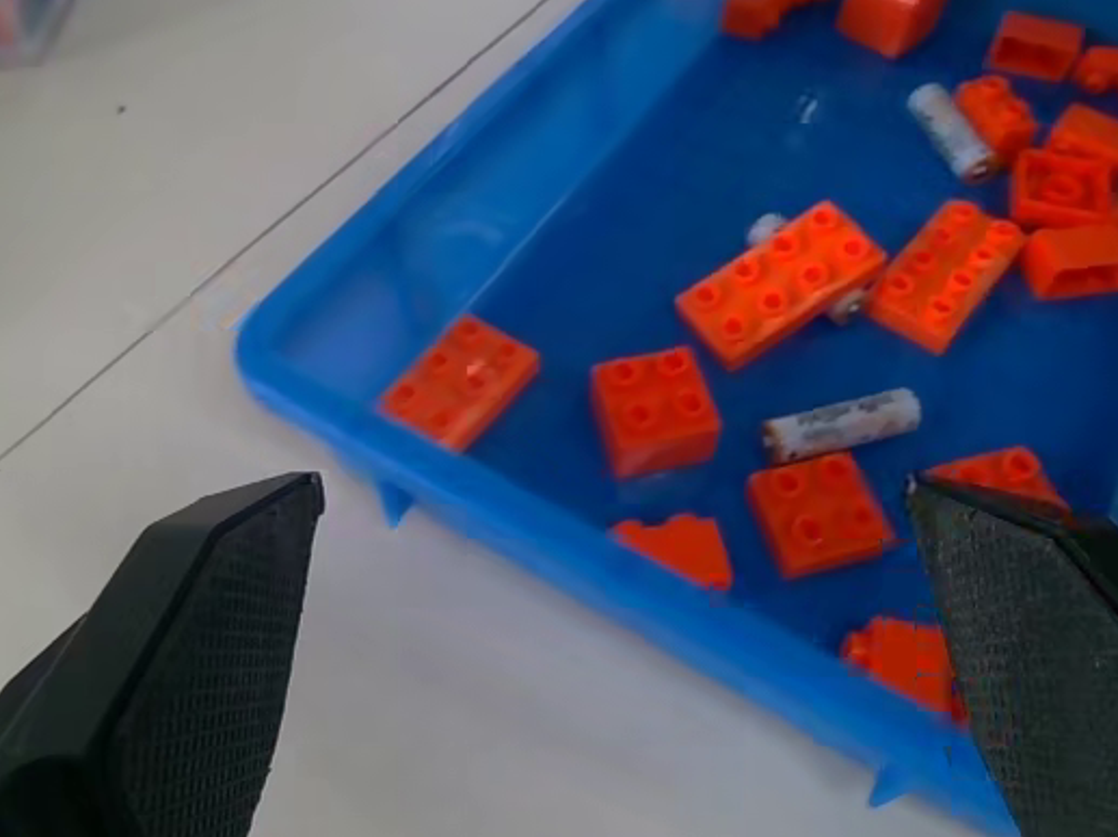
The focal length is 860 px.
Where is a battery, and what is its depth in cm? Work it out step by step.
Location: (840, 424)
Opposite edges: (767, 444), (920, 406)
Apparent size = √((920 − 767)² + (444 − 406)²) = 158 px
True size ≈ 4.8 cm
Depth = focal length × true size / apparent size = 860 × 4.8 / 158 = 26.1 cm
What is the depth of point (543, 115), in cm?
27.8
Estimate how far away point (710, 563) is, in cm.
22.2
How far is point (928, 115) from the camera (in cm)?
32.1
